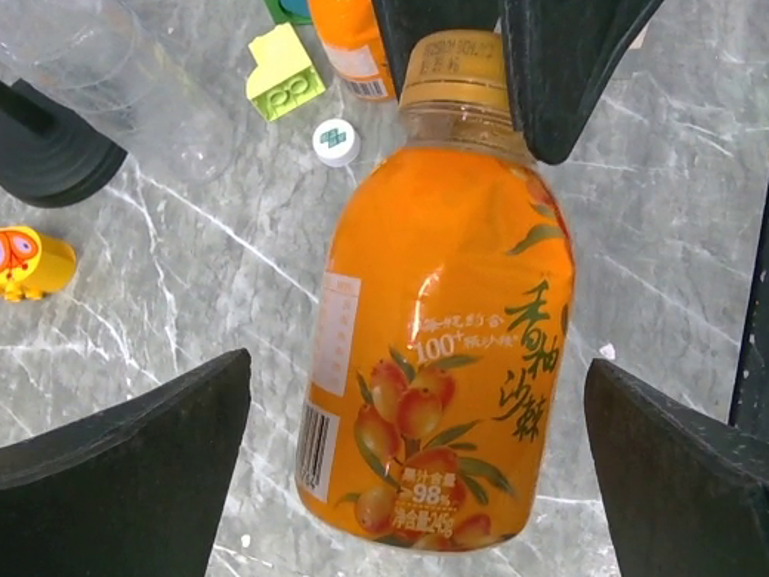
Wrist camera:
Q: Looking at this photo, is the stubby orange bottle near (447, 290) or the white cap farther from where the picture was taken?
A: the white cap
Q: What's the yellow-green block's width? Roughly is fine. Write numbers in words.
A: five centimetres
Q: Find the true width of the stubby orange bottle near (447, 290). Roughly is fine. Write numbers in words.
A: five centimetres
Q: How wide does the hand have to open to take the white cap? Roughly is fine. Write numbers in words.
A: three centimetres
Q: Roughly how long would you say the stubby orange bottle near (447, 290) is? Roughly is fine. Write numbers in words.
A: eleven centimetres
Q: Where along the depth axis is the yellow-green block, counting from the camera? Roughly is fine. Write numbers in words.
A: thirty-nine centimetres
